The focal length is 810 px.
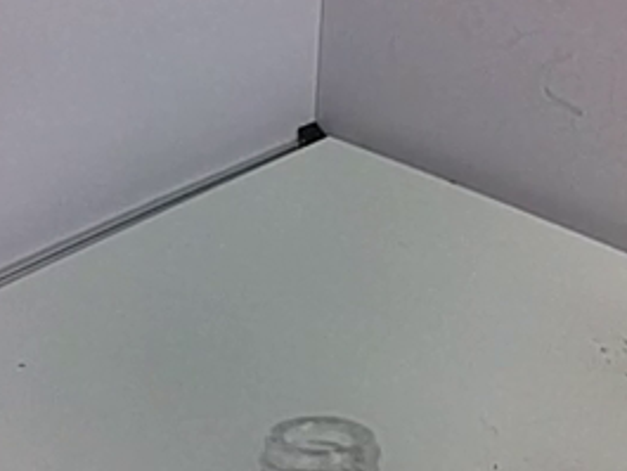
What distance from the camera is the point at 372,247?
0.712 metres

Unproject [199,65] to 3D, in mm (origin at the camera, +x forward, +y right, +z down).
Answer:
(797, -115, -172)

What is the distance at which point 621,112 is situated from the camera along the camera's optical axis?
71.7 cm

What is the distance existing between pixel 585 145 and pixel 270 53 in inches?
13.89

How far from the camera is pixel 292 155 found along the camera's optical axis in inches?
34.62

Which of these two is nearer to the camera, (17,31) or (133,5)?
(17,31)

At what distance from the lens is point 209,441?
496 mm

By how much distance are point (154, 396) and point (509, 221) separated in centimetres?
40.1

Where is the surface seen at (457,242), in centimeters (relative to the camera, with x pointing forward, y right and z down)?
(72.4, 13.1, 0.6)

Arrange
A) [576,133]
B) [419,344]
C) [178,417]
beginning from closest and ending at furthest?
[178,417] → [419,344] → [576,133]

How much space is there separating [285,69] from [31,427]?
0.533 meters

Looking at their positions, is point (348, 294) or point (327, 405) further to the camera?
point (348, 294)

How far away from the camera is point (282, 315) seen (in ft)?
2.027

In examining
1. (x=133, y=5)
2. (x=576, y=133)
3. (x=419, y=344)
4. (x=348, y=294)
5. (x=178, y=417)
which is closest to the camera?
(x=178, y=417)

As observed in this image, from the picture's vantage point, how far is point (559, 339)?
60.1 centimetres

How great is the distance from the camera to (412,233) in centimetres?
73.7

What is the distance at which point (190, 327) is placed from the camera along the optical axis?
1.963 feet

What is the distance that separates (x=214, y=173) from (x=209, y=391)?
0.363m

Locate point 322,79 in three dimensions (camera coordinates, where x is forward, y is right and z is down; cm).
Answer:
(95.2, 1.1, -18.6)

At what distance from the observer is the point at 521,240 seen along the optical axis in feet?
2.410

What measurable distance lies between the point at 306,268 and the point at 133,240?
0.519ft

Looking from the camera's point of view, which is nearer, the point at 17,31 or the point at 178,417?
the point at 178,417

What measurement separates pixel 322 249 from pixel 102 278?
191 mm
